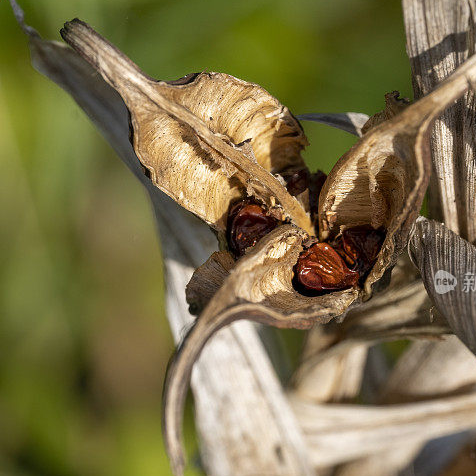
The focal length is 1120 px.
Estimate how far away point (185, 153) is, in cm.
10.6
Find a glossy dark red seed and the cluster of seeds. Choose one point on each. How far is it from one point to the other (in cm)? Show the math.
Glossy dark red seed: pixel (322, 271), depth ≈ 10.8 cm
Cluster of seeds: pixel (317, 256), depth ≈ 11.0 cm
Gap in the image plane ≈ 0.2 cm
Depth gap = 11.0 - 10.8 = 0.2 cm
Straight-line distance = √(gap in the image plane² + depth gap²) = √(0.2² + 0.2²) = 0.3 cm
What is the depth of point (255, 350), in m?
0.136
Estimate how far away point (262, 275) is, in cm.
10.3
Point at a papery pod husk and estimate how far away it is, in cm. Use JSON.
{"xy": [403, 154], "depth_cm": 9.9}
